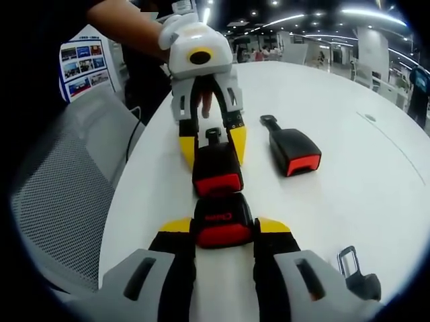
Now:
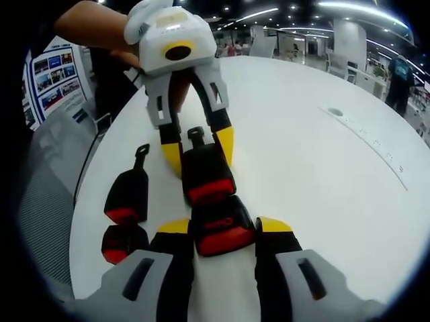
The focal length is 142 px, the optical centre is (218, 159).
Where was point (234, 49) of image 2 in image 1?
[262, 55]
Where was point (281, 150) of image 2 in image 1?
[338, 140]
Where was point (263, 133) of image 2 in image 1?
[322, 127]
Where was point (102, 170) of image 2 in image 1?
[156, 148]
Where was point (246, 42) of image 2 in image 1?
[273, 48]
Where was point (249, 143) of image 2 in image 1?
[314, 133]
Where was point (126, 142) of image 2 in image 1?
hidden
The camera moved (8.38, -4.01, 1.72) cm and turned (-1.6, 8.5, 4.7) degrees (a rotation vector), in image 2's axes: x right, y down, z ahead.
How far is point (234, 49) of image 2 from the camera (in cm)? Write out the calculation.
In image 1: (262, 55)
Lens distortion: too large to triangulate
Estimated depth ≈ 337.5 cm
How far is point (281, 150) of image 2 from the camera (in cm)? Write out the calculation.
In image 1: (338, 140)
Lens distortion: too large to triangulate
Estimated depth ≈ 18.3 cm
